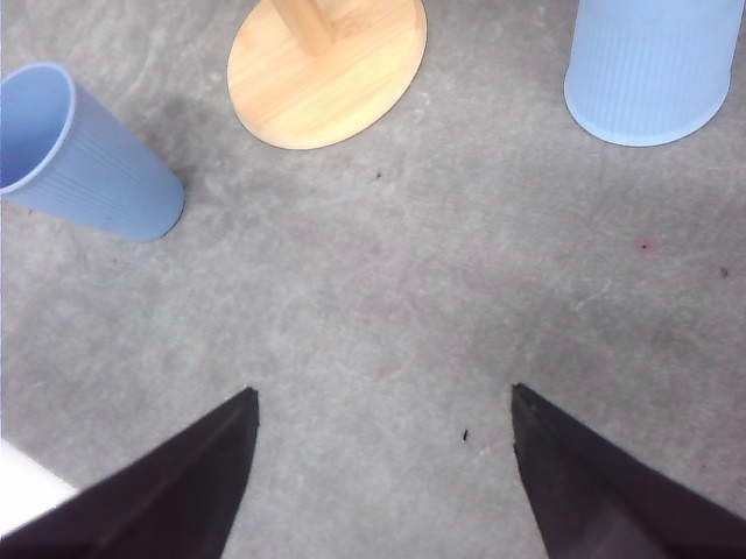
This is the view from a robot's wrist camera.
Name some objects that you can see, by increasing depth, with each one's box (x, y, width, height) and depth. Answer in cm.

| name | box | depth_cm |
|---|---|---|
| blue plastic cup | [564, 0, 180, 147] | 24.7 |
| blue plastic cup | [0, 63, 184, 178] | 27.4 |
| round wooden stand | [227, 0, 200, 149] | 36.5 |

